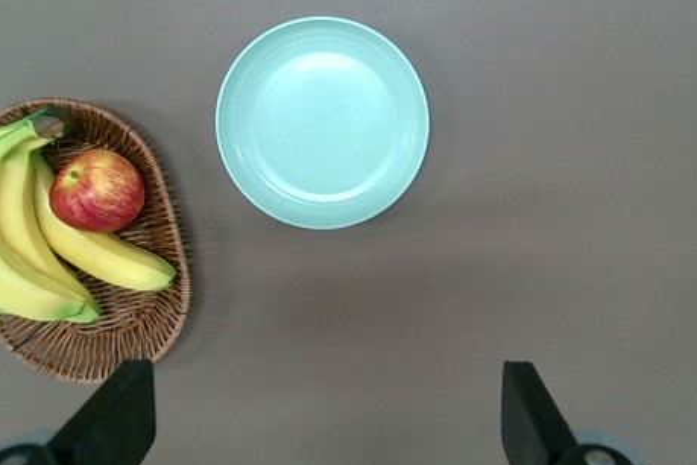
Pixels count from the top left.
Measure the sideways offset of the pale mint-green plate at pixel (324, 120) from the jaws. Round it. -> Left 0.03 meters.
I'd like to know the vertical offset, gripper frame, from my fingers' line to the pale mint-green plate at pixel (324, 120). Round it. -> Up 0.06 meters.
how far ahead of the gripper tips is the pale mint-green plate at pixel (324, 120) along its axis
Round it. -> 0.41 meters.
